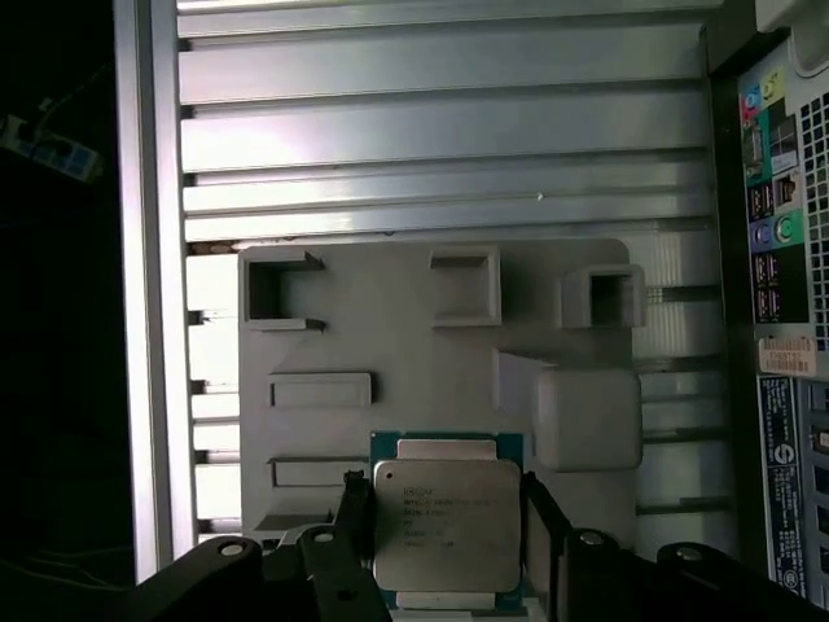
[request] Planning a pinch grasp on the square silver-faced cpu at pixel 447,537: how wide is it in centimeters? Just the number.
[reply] 4.1
